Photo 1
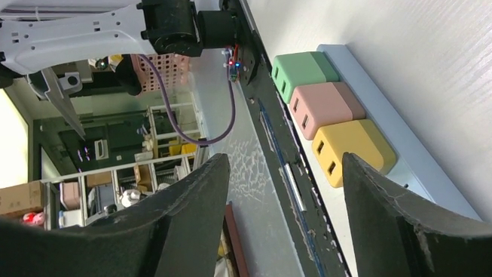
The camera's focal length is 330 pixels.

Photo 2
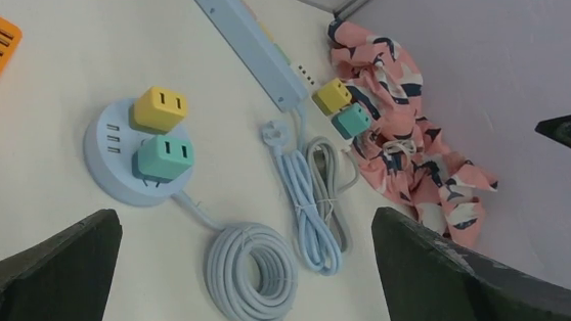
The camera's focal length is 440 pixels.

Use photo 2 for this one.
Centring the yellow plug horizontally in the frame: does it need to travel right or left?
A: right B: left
A
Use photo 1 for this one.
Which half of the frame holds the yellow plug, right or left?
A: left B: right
B
